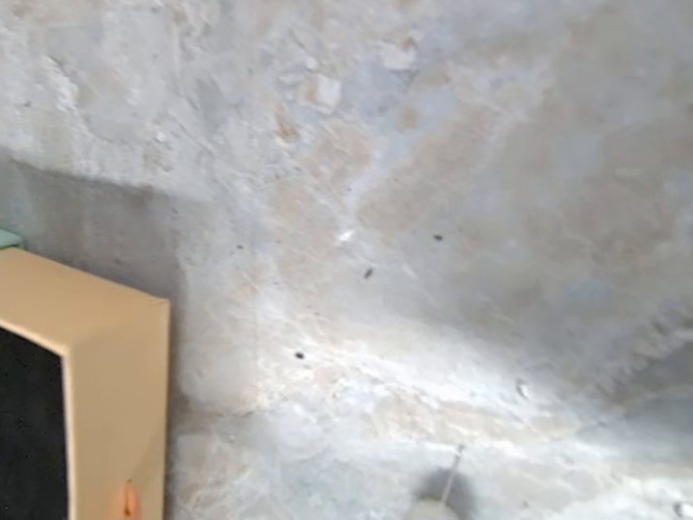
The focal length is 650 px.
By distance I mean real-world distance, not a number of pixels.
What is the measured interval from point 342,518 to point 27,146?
0.119 meters

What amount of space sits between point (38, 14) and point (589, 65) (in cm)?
13.0

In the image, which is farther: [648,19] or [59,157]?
[59,157]

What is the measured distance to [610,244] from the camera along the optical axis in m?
0.115

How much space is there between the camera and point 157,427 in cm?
15.8

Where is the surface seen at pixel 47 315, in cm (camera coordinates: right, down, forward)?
(-6.5, 1.1, 13.7)

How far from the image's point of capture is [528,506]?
13.3 cm

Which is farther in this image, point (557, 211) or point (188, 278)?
point (188, 278)

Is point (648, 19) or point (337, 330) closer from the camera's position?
point (648, 19)

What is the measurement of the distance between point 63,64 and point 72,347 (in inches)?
2.76

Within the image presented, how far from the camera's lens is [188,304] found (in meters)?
0.156

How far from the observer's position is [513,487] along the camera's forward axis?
0.437 feet

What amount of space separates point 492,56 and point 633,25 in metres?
0.023

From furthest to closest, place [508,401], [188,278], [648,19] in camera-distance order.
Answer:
1. [188,278]
2. [508,401]
3. [648,19]

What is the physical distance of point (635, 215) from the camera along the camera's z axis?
0.113 meters

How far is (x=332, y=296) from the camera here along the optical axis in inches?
5.51

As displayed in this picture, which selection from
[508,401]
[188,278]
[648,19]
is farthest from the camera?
[188,278]

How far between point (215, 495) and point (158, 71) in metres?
0.099

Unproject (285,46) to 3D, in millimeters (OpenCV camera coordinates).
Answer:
(-13, -41, 131)

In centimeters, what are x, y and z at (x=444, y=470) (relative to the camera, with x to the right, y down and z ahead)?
(2.0, 4.0, 13.8)

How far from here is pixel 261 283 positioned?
5.77 inches

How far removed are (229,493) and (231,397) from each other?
0.025 meters

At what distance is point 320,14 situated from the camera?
127 mm
